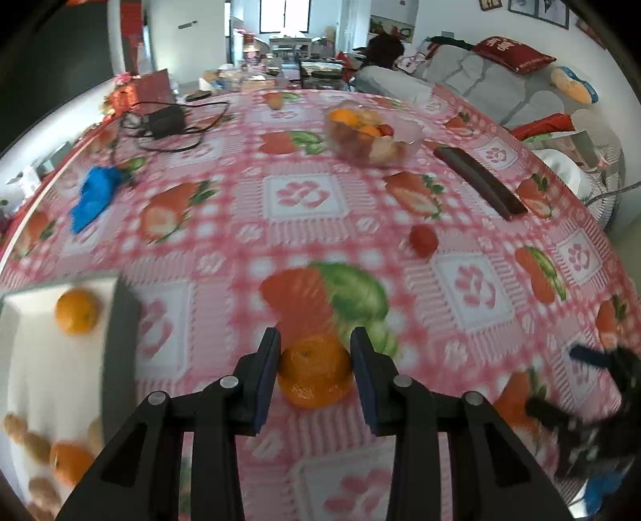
Measured from the camera, the point at 362,292 is 0.164 m away.
Between the strawberry-print tablecloth at 304,192 and the mandarin at 315,372, the lens is nearest to the mandarin.
In this image, the depth of the point at 267,306 is roughly 0.153 m.
The distance of the mandarin at 315,372 from the strawberry-print tablecloth at 304,192 is about 0.178 m.
Comparing the point at 359,94 and the point at 115,238, the smaller distance from the camera belongs to the point at 115,238.
In this image, the depth of the point at 384,255 is roughly 0.184 m.
